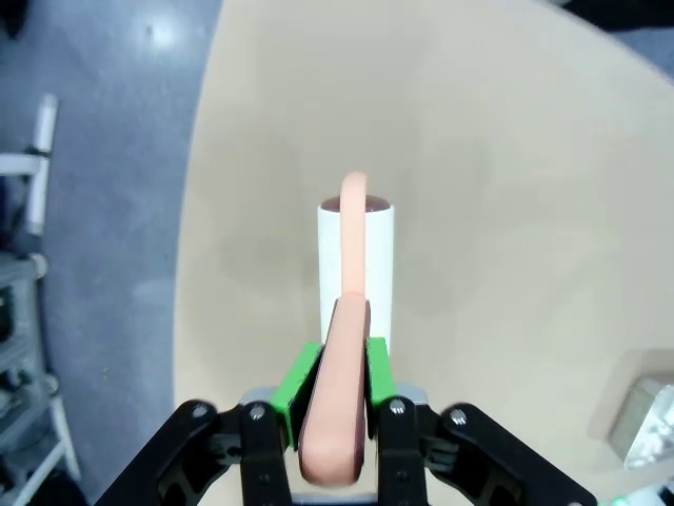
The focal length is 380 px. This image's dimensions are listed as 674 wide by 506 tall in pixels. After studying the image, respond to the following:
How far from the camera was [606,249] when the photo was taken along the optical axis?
0.323 metres

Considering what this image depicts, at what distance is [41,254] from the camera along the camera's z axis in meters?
1.046

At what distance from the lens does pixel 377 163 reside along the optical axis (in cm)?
29.4

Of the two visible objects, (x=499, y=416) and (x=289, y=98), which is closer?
(x=289, y=98)

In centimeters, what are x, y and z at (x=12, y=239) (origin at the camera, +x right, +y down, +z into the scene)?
(-116.8, -6.9, 102.7)

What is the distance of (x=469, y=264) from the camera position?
0.315 metres

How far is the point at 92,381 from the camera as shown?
113.8 centimetres

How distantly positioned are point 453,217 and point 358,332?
0.184 m

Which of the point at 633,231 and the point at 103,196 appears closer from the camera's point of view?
the point at 633,231

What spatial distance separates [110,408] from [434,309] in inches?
52.80

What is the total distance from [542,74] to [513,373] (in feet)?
0.942

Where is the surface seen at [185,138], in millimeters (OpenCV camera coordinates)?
(-437, -350, 1020)

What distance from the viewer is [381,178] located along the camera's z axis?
0.296 m

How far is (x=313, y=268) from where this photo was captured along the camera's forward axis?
1.005 ft

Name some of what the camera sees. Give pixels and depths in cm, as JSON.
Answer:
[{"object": "white roller", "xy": [379, 264], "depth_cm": 20.6}, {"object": "taupe table", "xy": [506, 211], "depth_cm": 30.8}]

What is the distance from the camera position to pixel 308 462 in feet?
0.333

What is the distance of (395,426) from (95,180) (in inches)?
48.67

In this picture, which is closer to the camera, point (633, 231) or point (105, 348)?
point (633, 231)
